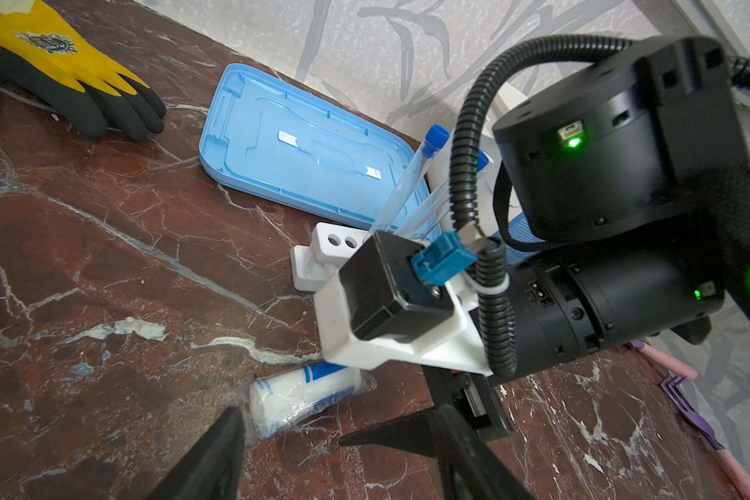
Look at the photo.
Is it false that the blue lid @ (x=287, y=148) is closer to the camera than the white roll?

Yes.

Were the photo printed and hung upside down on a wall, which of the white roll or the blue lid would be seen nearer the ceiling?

The white roll.

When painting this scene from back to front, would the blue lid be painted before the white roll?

Yes.

